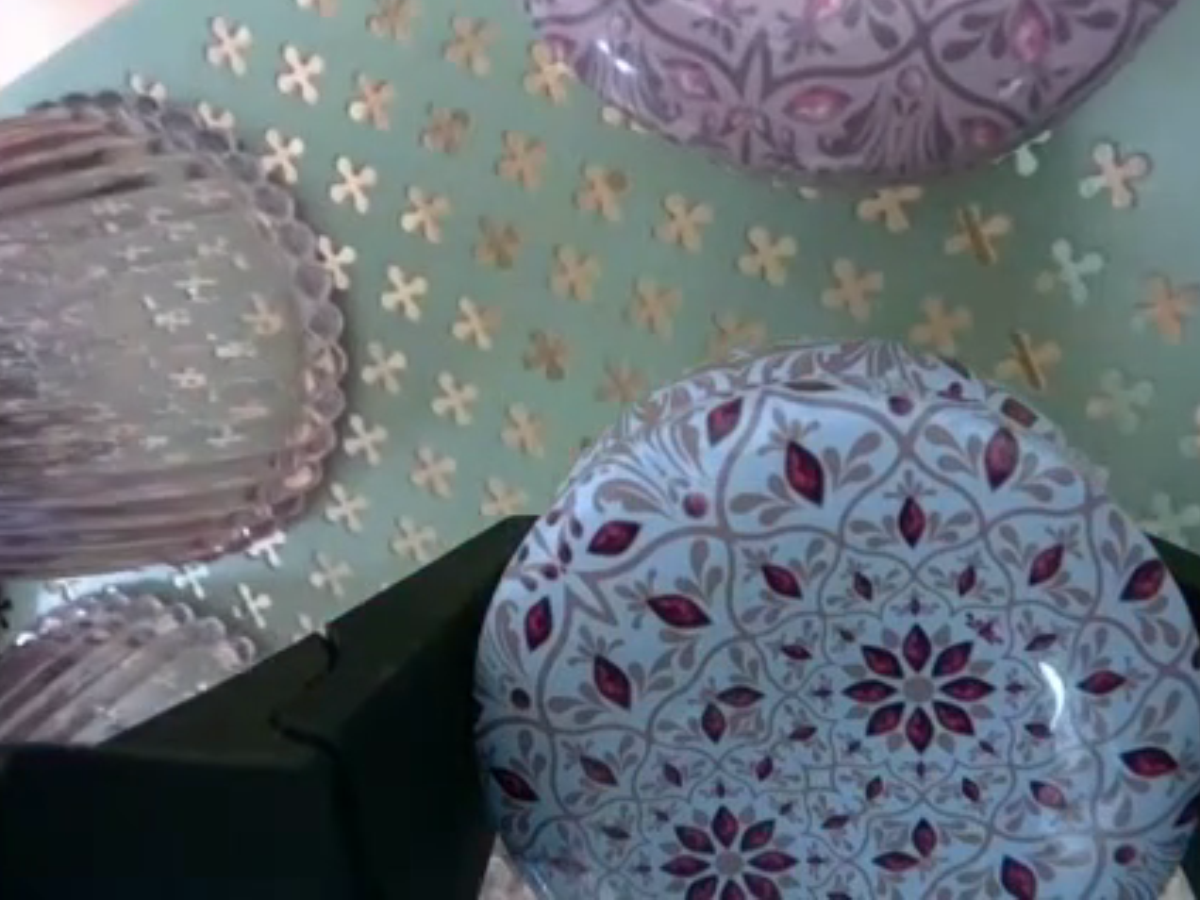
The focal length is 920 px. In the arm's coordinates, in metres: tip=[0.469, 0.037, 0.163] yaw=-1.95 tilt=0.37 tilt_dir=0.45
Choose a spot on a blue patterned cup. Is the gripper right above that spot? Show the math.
Blue patterned cup: pixel (847, 643)
Going straight down, the gripper lands at: (820, 560)
Offset right in the picture ≈ 0.008 m
Offset up in the picture ≈ 0.003 m
Picture right, in the arm's axes = (cos(yaw), sin(yaw)) = (cos(-1.95), sin(-1.95)) = (-0.370, -0.929)
Picture up, in the arm's axes = (-sin(yaw), cos(yaw)) = (0.929, -0.370)
Move = offset right * picture right + offset up * picture up = 0.008 * (-0.370, -0.929) + 0.003 * (0.929, -0.370) = (0.000, -0.009) m
Goal = tip + move = (0.469, 0.037) + (0.000, -0.009) = (0.469, 0.028) m
Length of the move = sqrt(0.000^2 + (-0.009)^2) = 0.009 m
Lined up (within 0.02 m)? 0.009 < 0.02, so yes
